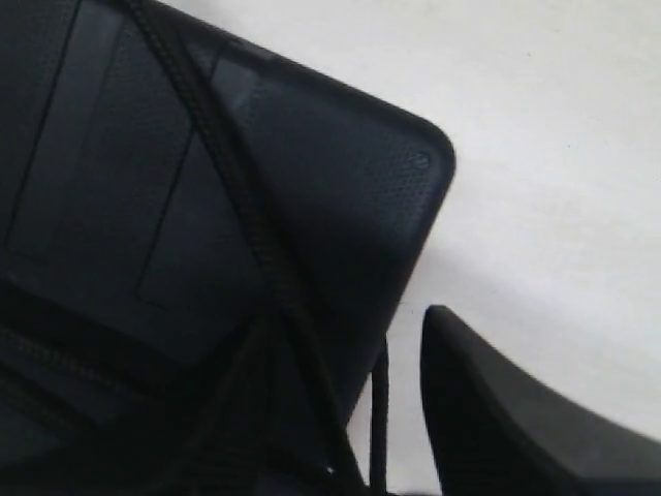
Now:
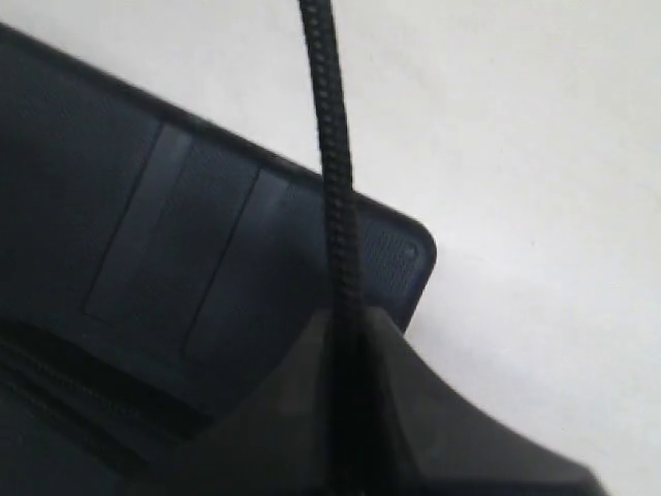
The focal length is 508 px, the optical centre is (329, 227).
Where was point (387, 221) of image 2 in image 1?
[392, 123]
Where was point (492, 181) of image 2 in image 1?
[523, 69]
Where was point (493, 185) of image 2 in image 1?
[524, 74]
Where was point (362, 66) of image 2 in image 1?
out of view
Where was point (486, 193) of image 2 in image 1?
[516, 85]
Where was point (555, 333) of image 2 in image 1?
[589, 252]
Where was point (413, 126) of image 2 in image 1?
out of view
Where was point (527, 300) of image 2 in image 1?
[559, 215]
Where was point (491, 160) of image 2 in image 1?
[523, 41]
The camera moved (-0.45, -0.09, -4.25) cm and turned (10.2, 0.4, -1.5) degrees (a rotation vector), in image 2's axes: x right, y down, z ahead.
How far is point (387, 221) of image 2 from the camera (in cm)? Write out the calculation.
Match in image 1: (392, 123)
Lens distortion: small
Corrected for the turn = (392, 123) rotated by (-10.2, -0.4, 1.5) degrees = (389, 216)
Parallax in y = 216 - 221 = -5 px, too small to triangulate
Estimated depth: about 18.9 cm
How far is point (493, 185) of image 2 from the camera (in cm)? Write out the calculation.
Match in image 1: (524, 74)
Lens distortion: small
Corrected for the turn = (524, 74) rotated by (-10.2, -0.4, 1.5) degrees = (516, 174)
Parallax in x = 516 - 493 = 23 px
Pixels from centre = 516 - 329 = 187 px
Depth = (focal length * move right - pixels from centre * move ahead) / parallax = (508 * (-0.45) - 187 * (-4.25)) / 23 = (-228.6 - (-794.75)) / 23 = 566.15 / 23 = 24.6 cm
